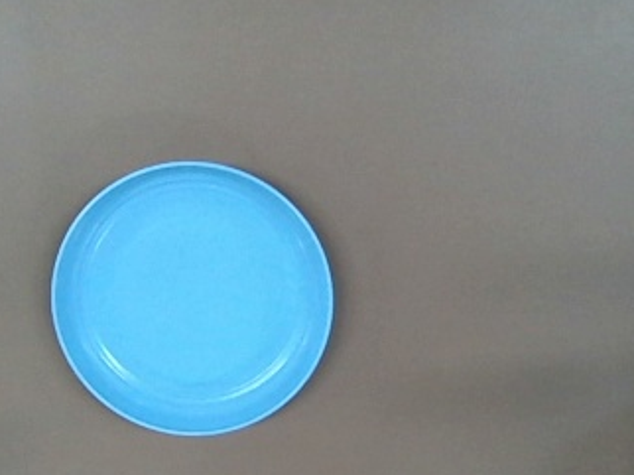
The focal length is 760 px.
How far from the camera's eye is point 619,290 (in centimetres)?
57.7

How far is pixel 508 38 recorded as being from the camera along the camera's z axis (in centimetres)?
54.3

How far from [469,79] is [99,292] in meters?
0.301

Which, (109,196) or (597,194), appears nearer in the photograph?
(109,196)

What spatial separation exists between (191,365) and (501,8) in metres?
0.329

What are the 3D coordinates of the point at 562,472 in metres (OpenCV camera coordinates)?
(0.189, 0.182, 0.596)

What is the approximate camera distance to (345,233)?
21.87 inches

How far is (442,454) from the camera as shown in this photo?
58.7 centimetres

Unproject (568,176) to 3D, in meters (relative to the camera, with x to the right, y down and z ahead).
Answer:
(0.176, -0.042, 0.561)

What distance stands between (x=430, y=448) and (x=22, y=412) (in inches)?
12.38

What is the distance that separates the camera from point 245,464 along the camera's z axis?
0.577m

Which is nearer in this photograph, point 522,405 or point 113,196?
point 113,196

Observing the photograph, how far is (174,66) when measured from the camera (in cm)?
52.9

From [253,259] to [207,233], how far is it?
3.7cm

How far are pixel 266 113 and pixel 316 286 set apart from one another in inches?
4.98

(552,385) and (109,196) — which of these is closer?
(109,196)

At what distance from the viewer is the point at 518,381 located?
1.911ft

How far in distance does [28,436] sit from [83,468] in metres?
0.049

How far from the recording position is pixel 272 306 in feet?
1.818

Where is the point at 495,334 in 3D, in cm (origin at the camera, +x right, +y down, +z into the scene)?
(13.1, 7.2, 57.5)

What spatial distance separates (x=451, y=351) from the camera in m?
0.575
